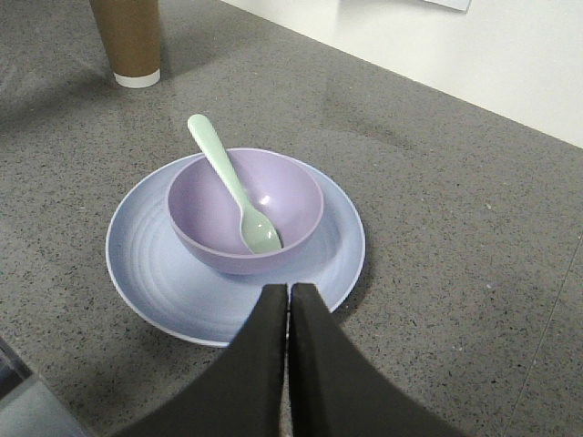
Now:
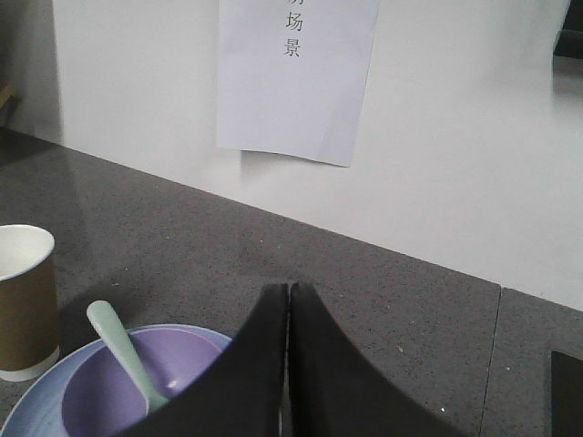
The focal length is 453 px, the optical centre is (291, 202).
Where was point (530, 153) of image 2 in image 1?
out of view
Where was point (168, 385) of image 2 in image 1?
[261, 202]
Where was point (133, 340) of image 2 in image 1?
[229, 156]
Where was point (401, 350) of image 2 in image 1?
[489, 207]
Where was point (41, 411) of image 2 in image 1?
[146, 208]
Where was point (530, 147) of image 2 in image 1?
out of view
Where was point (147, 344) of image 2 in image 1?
[241, 163]
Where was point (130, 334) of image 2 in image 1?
[227, 150]
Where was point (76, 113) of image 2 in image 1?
out of view
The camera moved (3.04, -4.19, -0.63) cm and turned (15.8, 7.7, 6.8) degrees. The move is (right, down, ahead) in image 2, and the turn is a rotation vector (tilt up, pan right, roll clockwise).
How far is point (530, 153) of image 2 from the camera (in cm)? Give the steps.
Match in image 1: out of view, so can't triangulate
Depth ≈ 53.8 cm
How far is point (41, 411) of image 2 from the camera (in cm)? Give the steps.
Match in image 1: (146, 208)
Lens distortion: small
With the camera's turn undone = (146, 208) rotated by (-15.8, -7.7, -6.8) degrees = (76, 364)
Shift in y = 364 − 411 = -47 px
Pixels from centre = 364 − 202 = 162 px
Depth = (focal length × move down − pixels from centre × move ahead) / shift = (453 × (-4.19) − 162 × (-0.63)) / (-47) = (-1898.07 − (-102.06)) / (-47) = -1796.01 / (-47) = 38.2 cm
